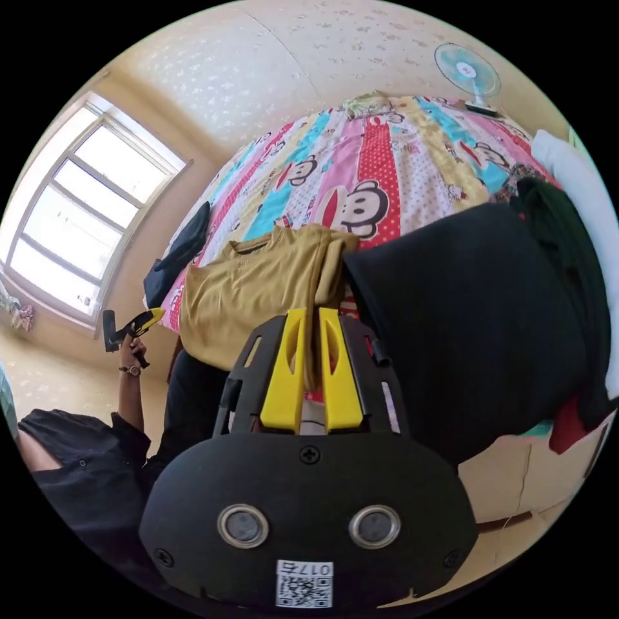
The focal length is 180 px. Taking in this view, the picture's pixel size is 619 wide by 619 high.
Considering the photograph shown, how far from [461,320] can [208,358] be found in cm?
52.2

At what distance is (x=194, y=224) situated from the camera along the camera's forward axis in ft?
2.48

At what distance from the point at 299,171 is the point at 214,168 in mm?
1779

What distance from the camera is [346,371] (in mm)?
77

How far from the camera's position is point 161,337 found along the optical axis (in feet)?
4.86

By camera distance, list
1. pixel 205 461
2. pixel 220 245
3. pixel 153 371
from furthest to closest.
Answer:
1. pixel 153 371
2. pixel 220 245
3. pixel 205 461

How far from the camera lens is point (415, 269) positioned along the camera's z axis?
200 millimetres

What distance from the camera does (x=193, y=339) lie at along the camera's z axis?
466mm

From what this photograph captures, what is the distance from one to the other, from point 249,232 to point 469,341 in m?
0.62

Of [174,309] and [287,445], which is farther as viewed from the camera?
[174,309]

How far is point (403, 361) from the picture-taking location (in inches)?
6.79

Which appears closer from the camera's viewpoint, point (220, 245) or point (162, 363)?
point (220, 245)

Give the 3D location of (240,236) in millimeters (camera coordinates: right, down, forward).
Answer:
(-236, -275, 562)

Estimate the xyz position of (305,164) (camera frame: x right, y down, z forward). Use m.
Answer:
(-0.016, -0.614, 0.578)

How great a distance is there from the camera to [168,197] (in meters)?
1.24

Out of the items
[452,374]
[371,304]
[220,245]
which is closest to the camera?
[452,374]

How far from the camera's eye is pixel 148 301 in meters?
0.74

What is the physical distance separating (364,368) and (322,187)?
0.57m

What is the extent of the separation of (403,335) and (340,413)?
151mm

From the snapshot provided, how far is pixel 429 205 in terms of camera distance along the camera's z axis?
11.67 inches

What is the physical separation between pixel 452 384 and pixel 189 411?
630mm

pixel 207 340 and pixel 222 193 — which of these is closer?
pixel 207 340

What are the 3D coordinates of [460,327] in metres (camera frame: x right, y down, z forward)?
(0.162, 0.012, 0.153)
